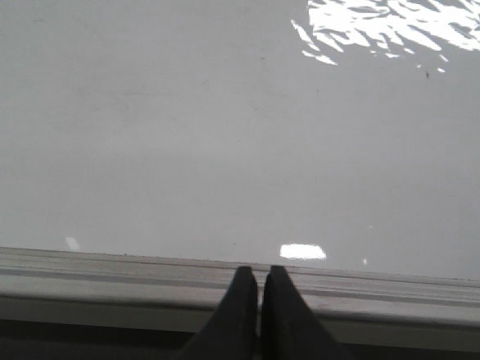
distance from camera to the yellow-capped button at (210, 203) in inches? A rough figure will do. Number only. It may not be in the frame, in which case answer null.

null

Find a grey metal rail. Give the pixel, then the depth in inches. It may not be in the frame, in which case answer null.

(123, 275), 7 inches

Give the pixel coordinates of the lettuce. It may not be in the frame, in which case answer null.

null

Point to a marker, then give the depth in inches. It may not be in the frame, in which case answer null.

null

